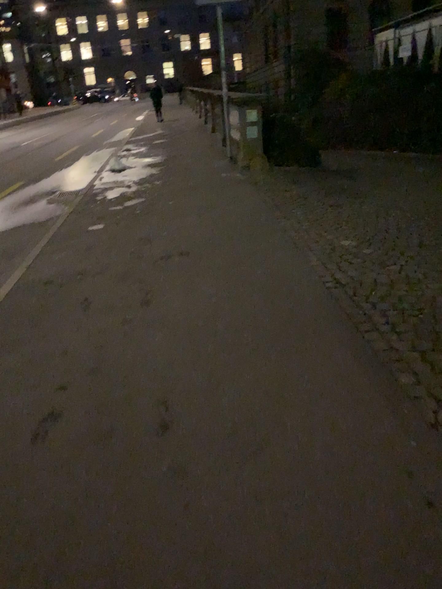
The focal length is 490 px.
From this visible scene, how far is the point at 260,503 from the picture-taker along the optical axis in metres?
1.69

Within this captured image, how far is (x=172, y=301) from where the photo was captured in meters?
3.35

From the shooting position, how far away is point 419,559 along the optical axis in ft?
4.71

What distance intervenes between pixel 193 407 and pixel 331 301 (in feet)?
4.22

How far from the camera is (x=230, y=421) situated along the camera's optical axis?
212cm

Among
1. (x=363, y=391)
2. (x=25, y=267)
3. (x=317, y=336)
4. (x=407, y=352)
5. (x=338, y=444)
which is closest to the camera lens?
(x=338, y=444)

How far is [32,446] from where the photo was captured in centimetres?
210

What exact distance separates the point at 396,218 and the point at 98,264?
9.20 ft

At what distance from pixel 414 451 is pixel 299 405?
508mm

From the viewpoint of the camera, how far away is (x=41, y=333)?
3.10 metres

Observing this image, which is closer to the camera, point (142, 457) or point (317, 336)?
point (142, 457)

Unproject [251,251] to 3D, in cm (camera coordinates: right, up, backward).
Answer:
(26, 32, -413)

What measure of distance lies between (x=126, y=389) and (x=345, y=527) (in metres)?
1.25

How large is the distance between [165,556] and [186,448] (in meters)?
0.49

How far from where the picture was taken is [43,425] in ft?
7.29

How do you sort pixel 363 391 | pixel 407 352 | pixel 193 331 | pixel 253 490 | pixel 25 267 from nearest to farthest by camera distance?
pixel 253 490 < pixel 363 391 < pixel 407 352 < pixel 193 331 < pixel 25 267

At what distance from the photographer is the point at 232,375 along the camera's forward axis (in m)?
2.45

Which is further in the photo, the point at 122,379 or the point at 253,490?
the point at 122,379

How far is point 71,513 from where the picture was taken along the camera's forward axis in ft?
5.71

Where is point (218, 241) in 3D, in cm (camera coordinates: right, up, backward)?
(-1, 42, -445)

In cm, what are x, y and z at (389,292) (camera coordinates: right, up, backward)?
(109, -3, -314)

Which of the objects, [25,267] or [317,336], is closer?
[317,336]

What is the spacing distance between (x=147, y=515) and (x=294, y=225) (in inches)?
135
